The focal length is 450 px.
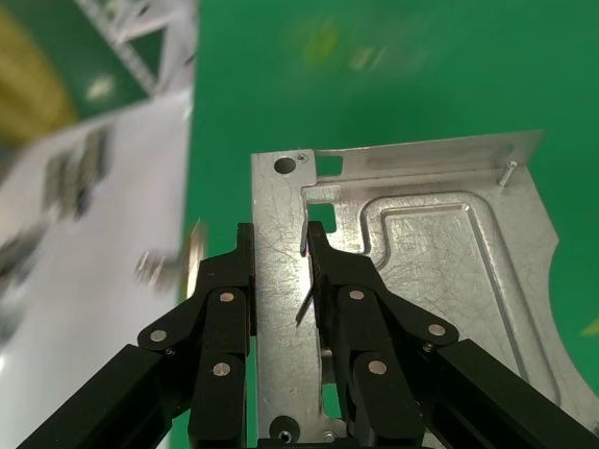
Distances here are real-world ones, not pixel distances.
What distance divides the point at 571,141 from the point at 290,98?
25.1 cm

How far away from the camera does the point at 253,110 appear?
0.480 m

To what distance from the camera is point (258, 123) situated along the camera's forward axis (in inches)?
18.47

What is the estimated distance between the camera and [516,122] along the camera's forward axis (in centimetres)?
39.5

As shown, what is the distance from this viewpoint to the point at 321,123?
44.8cm

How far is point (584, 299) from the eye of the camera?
0.309m

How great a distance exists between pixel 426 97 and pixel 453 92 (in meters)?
0.023

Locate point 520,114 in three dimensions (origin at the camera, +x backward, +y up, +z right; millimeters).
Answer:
(-398, 92, 181)

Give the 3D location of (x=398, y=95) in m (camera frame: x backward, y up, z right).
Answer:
(-0.442, 0.122, 0.092)

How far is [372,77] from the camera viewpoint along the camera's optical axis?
463 mm

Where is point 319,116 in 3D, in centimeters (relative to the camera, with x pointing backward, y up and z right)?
(-45.3, 10.7, 1.8)

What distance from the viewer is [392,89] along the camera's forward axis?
0.447m

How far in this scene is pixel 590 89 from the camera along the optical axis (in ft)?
1.297

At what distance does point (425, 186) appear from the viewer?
20.3 cm
